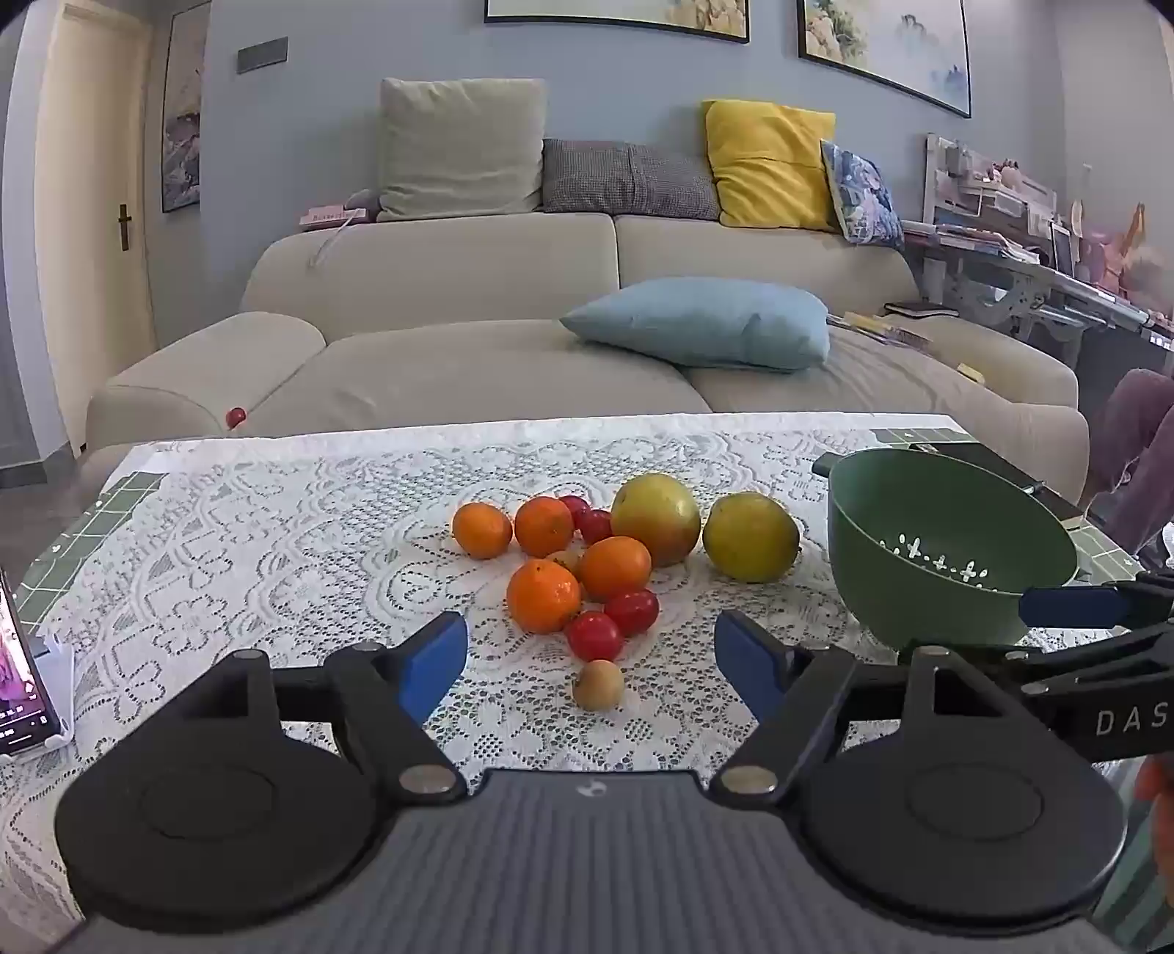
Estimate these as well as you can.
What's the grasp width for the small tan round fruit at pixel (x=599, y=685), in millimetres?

approximately 27 millimetres

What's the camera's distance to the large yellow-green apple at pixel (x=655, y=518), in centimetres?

approximately 36.9 centimetres

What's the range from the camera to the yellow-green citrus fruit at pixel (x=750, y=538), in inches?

approximately 14.1 inches

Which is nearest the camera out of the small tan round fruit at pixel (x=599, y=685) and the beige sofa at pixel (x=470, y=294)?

the small tan round fruit

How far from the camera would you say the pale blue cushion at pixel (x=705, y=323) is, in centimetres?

approximately 84.6 centimetres

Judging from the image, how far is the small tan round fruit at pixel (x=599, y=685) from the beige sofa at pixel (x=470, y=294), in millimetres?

approximately 1176 millimetres

